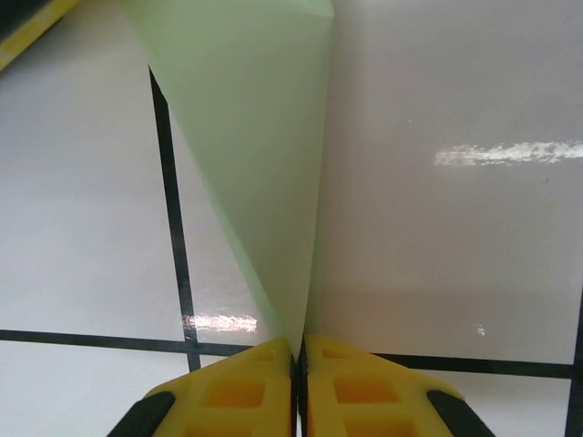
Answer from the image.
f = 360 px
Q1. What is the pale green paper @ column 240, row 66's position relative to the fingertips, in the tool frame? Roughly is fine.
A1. 13 millimeters left; 68 millimeters up; 18 millimeters forward

